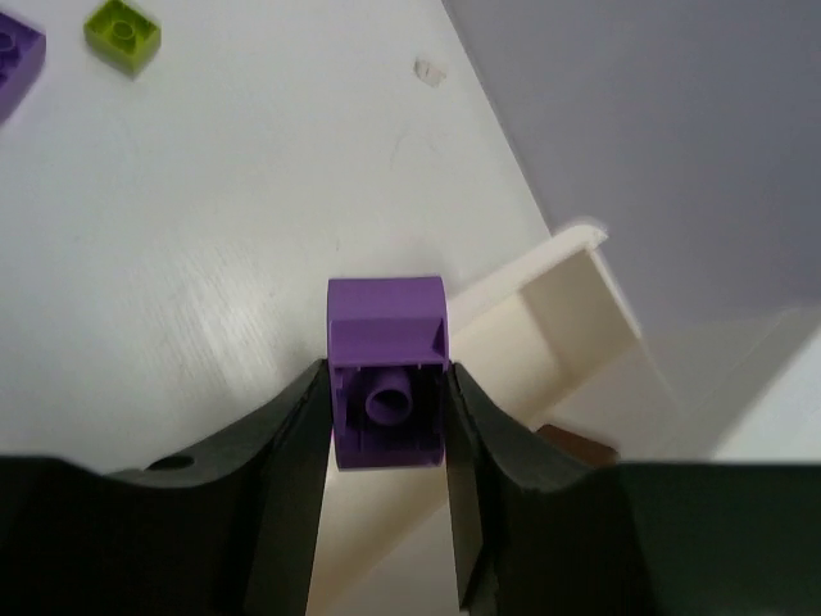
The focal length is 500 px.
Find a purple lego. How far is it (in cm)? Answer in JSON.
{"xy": [386, 321], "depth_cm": 13.5}
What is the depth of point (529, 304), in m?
0.331
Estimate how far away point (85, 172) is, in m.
0.309
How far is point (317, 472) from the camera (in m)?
0.116
